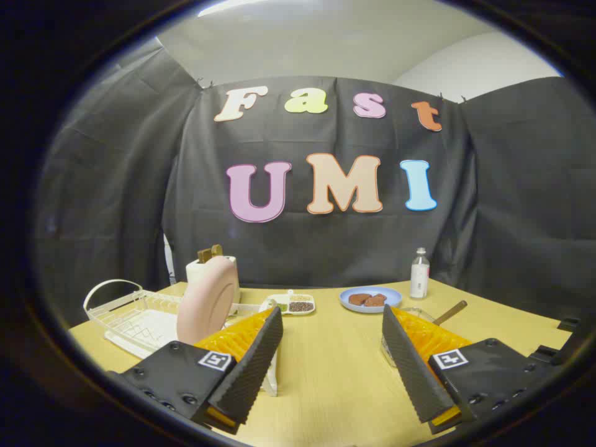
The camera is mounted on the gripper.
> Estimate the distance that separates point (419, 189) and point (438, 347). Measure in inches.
That's roughly 41.8 in.
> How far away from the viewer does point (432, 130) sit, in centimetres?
Somewhere near 94.1 cm.
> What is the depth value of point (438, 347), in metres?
The depth is 0.062 m.
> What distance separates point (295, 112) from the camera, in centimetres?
It's about 93.2 cm away.
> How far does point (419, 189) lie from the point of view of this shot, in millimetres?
916 mm, roughly.
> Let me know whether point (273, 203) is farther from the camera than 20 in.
Yes.
